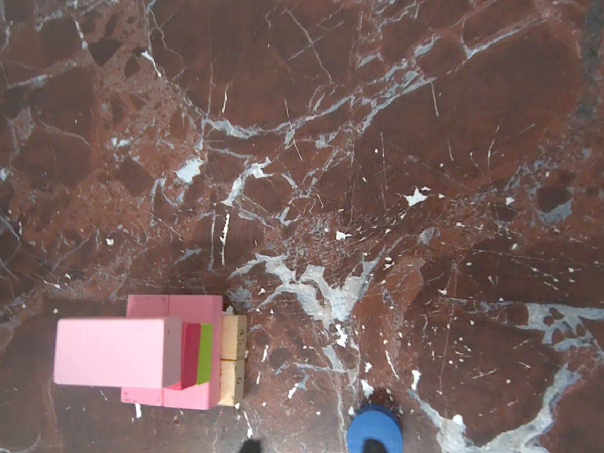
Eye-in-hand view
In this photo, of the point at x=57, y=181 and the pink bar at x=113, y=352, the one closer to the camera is the pink bar at x=113, y=352.
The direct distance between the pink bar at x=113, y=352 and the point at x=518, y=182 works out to 23 centimetres.
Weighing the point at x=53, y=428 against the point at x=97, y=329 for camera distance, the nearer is the point at x=97, y=329.
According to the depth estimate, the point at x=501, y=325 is 20 centimetres from the camera.
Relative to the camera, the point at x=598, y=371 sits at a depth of 18 centimetres.
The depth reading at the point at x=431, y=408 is 20 centimetres.
